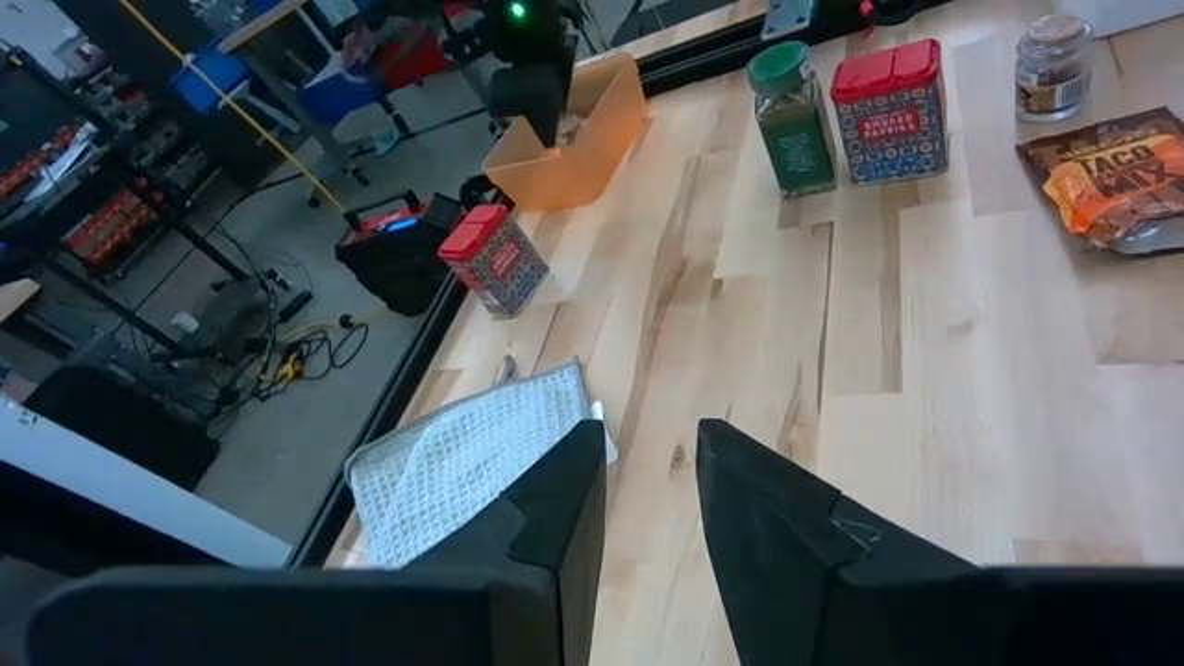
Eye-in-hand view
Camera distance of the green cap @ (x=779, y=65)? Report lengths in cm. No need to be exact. 41
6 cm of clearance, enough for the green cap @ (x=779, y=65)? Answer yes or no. yes
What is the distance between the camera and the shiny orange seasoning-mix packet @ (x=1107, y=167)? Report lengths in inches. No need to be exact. 14
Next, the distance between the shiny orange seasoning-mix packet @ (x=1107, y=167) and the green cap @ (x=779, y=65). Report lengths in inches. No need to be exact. 8
